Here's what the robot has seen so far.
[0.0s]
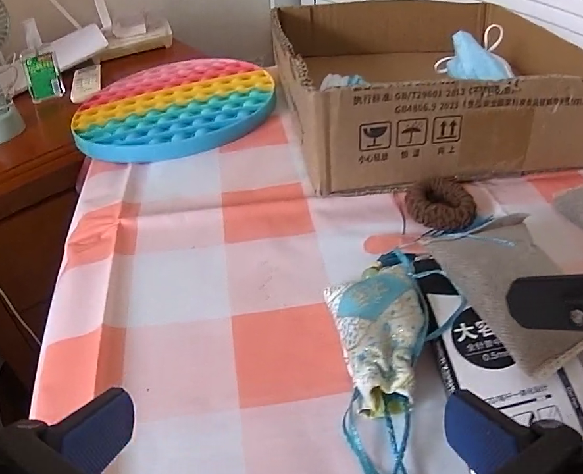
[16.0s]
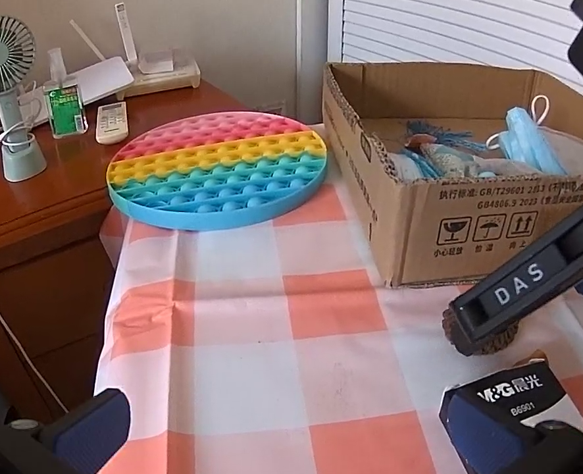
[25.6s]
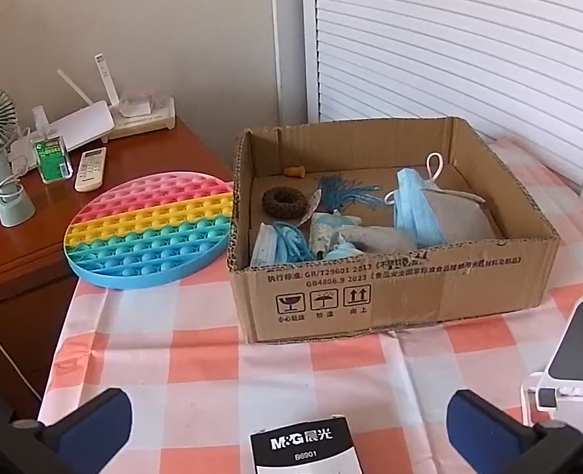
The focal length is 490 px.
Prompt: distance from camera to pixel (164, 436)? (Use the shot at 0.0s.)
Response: 198 mm

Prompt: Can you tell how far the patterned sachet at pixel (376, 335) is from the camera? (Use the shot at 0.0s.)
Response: 206 mm

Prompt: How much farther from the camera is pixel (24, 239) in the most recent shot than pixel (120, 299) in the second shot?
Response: 321 mm

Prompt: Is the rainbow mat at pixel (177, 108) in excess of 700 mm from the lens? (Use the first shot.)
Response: No

